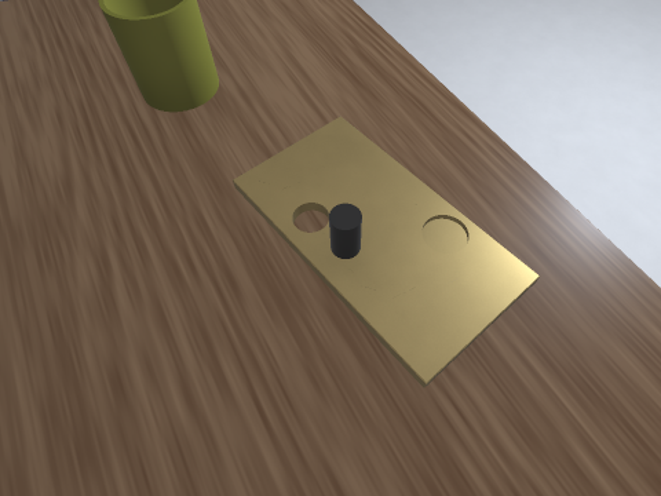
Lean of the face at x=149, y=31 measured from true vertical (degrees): 0
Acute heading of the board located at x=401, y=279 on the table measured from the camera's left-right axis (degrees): 50
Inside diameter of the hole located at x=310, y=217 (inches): 0.9
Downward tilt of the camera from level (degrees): 58
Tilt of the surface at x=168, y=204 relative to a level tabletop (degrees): 0
